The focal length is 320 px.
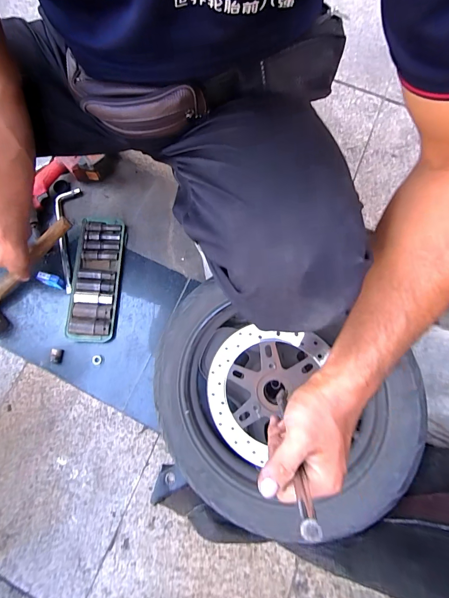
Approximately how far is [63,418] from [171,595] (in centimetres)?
33.8

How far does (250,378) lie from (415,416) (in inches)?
9.30

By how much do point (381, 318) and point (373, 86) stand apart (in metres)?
0.62

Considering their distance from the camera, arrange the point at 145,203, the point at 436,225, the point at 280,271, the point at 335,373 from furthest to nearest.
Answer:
the point at 145,203 > the point at 335,373 > the point at 436,225 > the point at 280,271

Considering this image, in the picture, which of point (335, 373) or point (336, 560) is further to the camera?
point (336, 560)

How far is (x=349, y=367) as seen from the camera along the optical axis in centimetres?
32.9

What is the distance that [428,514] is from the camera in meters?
0.47

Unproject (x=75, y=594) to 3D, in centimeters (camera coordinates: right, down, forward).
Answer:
(-25.2, 47.4, 57.5)

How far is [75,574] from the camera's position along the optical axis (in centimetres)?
57.9

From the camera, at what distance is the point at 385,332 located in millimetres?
315

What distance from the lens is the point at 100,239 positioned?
2.181 feet

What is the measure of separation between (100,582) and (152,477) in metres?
0.17

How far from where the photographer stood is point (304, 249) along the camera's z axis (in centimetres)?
21.8

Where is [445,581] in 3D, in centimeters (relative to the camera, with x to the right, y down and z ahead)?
(21.2, 27.0, 39.0)

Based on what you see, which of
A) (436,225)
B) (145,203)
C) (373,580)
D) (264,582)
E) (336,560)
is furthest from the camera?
(145,203)

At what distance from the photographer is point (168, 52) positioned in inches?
9.86

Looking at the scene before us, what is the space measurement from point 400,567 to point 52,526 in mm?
527

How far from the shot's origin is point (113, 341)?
2.153 feet

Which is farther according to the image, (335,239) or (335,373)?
(335,373)

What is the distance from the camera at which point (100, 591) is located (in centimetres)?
58.1

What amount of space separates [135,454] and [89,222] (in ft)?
1.59

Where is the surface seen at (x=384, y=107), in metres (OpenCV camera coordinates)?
(0.335, -0.412, 0.655)

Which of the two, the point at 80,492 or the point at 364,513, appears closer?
the point at 364,513
